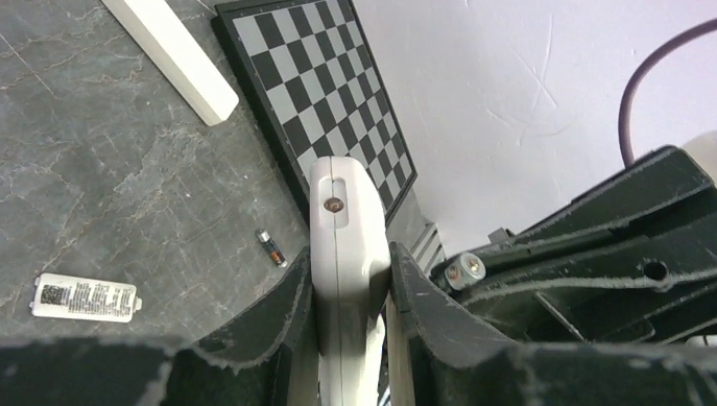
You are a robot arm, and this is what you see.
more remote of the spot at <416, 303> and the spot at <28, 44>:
spot at <28, 44>
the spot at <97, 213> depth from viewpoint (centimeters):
29.0
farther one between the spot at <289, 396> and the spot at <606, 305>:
spot at <606, 305>
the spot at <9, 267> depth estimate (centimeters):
24.3
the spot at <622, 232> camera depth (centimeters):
18.4
